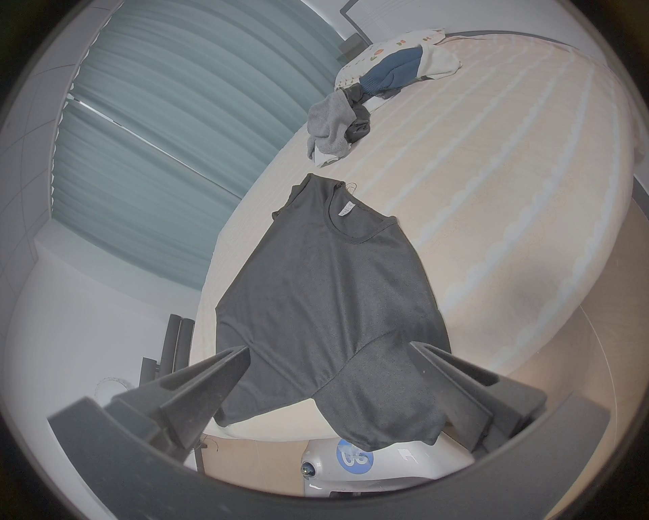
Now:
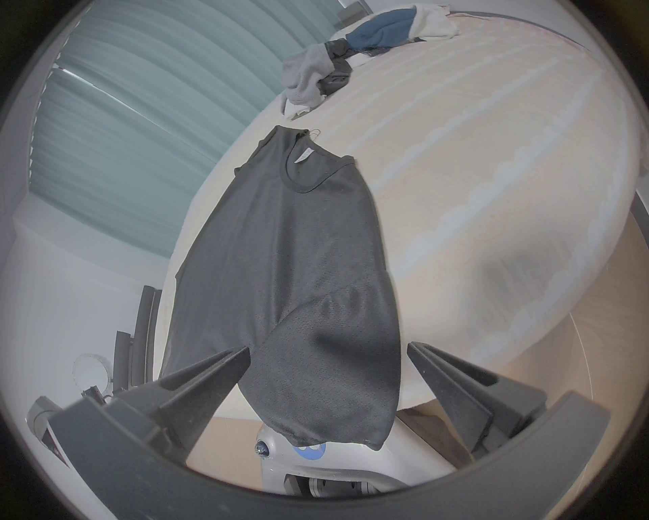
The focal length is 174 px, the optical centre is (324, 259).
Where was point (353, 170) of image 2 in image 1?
[397, 229]
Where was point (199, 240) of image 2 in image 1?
[242, 278]
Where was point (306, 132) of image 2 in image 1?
[342, 184]
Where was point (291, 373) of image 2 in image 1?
[369, 390]
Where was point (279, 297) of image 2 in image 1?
[350, 333]
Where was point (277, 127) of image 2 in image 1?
[310, 175]
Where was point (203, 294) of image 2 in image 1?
[259, 329]
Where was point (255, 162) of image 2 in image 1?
[293, 208]
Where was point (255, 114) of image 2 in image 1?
[273, 151]
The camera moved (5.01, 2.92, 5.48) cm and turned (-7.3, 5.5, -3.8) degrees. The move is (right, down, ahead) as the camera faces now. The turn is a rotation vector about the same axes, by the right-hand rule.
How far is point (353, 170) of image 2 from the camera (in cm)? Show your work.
Same point in image 1: (397, 229)
Lens distortion: too large to triangulate
Depth by eye ≈ 16.8 cm
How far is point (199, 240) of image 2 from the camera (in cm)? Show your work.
Same point in image 1: (242, 278)
Lens distortion: too large to triangulate
Depth by eye ≈ 43.3 cm
